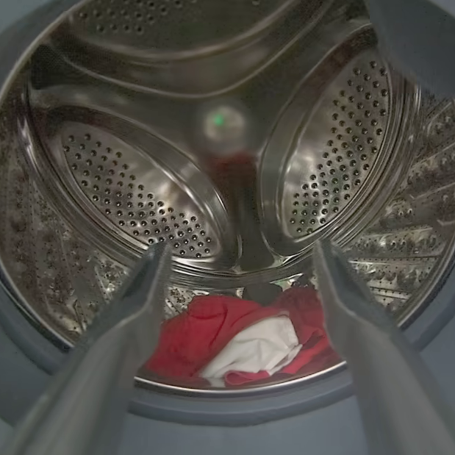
Operator: In the real world, how wide is the clothes at (245, 339)? In inches, please. Tell me briefly.
Robot: About 1.6 inches.
Operator: Please tell me the depth of the clothes at (245, 339) as seen from the camera. In inches, please. Tell me briefly.
Robot: I'd say 13.8 inches.
Operator: how long is the clothes at (245, 339) actually, not in the image
In inches, please. Tell me briefly.
Robot: Looks like 3.9 inches.
